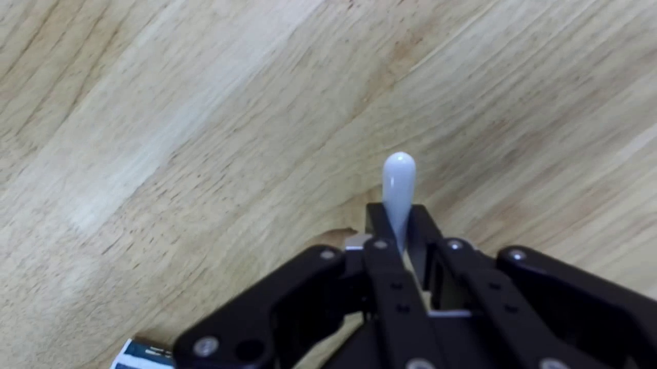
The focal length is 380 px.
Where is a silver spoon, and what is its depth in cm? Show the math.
Location: (399, 177)
Endpoints: (382, 202), (411, 203)
Size in pixels = √((411 - 382)² + (203 - 202)²) = 29 px
Actual size ≈ 1.3 cm
Depth = focal length · actual size / size in pixels = 380 · 1.3 / 29 = 17.0 cm
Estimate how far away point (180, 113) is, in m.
0.20
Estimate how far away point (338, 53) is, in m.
0.18
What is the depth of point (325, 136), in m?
0.20
